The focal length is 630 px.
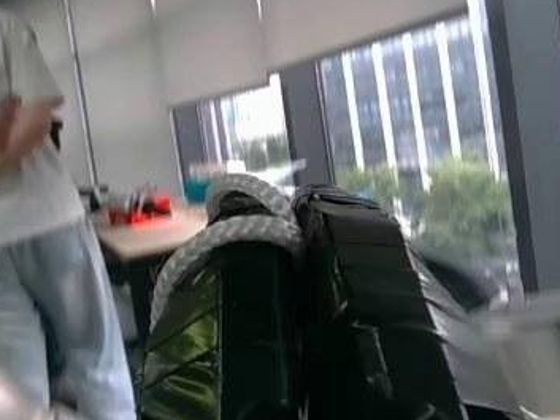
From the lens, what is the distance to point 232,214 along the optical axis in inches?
3.22

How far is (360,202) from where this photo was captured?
8.6 centimetres

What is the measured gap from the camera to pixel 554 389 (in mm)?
294

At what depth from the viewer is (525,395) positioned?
11.77 inches

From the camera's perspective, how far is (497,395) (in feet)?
0.210

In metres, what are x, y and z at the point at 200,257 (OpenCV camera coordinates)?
(-0.009, 0.006, 0.074)

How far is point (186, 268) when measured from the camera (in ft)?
0.245

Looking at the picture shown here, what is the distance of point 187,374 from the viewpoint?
0.063 m

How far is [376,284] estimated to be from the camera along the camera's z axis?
2.69 inches

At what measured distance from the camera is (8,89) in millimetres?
1057
